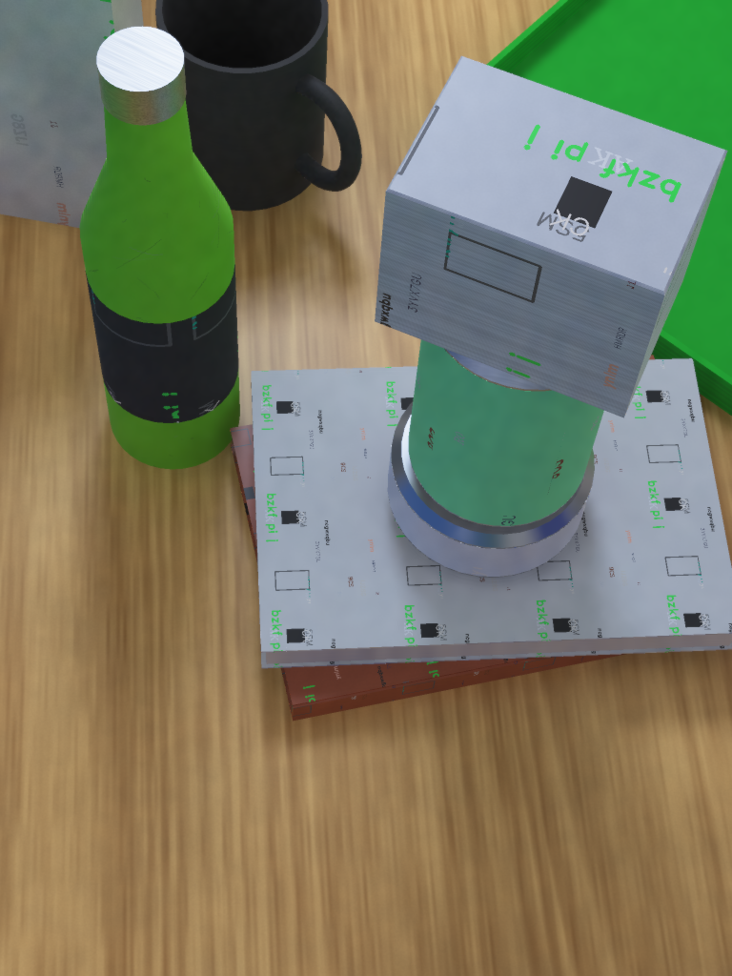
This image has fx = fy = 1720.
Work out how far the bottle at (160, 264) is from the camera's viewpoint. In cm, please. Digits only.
65.2
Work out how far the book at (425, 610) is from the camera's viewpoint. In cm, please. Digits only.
71.4
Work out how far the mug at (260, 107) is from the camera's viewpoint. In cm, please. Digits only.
78.9
